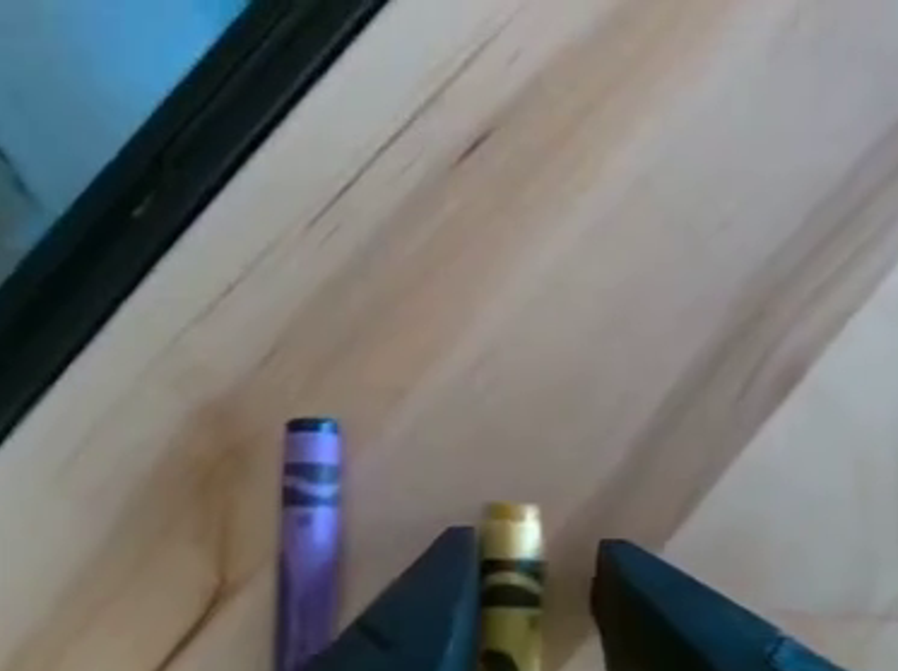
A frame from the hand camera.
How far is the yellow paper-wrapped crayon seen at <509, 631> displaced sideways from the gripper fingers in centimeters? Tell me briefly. 0.8 cm left or so.
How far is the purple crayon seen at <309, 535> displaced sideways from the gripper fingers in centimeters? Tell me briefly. 3.7 cm left or so.
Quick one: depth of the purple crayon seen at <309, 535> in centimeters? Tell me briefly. The depth is 11.4 cm.
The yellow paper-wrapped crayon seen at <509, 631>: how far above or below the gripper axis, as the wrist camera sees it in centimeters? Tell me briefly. That's 0.6 cm down, gripper frame.
